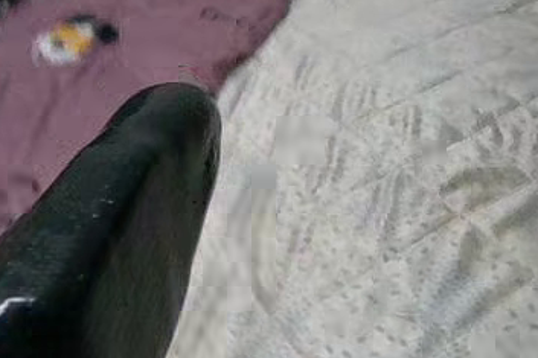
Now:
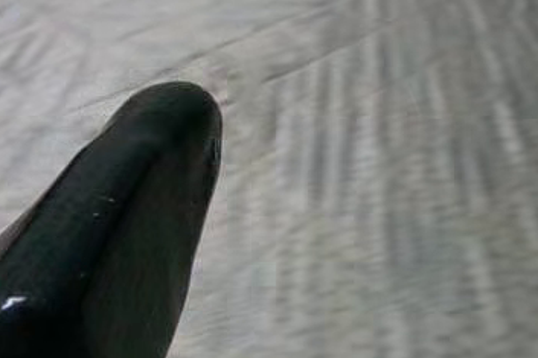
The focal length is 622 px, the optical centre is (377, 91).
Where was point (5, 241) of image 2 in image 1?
on the gripper
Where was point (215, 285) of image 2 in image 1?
out of view
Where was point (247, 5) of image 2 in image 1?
out of view
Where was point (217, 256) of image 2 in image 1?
out of view
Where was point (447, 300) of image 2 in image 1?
out of view
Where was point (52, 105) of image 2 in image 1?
[392, 154]
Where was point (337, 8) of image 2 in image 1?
out of view
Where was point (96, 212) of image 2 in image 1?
on the gripper
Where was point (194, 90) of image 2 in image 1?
on the gripper
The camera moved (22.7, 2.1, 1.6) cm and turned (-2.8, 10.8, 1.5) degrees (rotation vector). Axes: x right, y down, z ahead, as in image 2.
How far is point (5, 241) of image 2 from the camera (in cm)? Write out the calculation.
Same point in image 1: it moves with the camera, so can't triangulate
Depth by eye ≈ 6.3 cm
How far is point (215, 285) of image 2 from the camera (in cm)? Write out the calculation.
Same point in image 1: out of view, so can't triangulate
Depth by eye ≈ 46.9 cm
